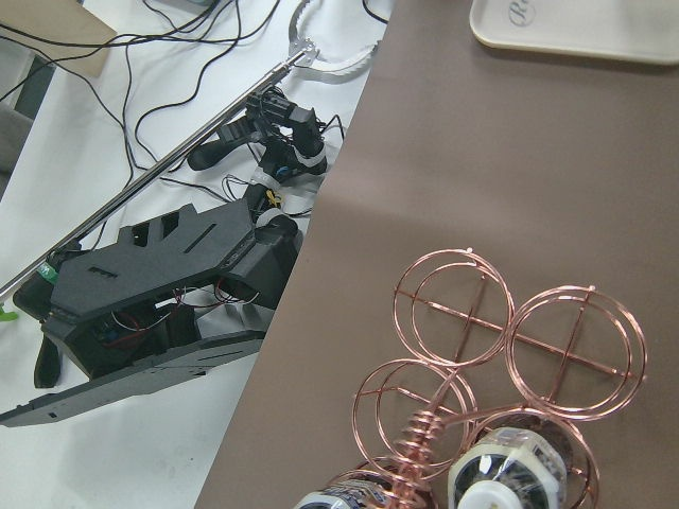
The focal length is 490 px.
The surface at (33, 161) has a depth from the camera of 89.5cm.
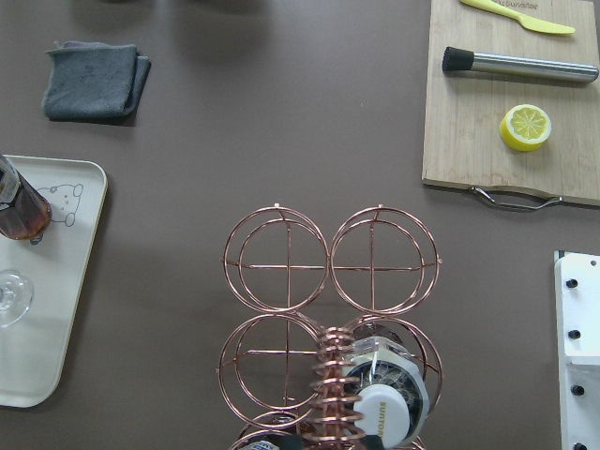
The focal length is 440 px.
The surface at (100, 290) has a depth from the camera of 53.5cm.
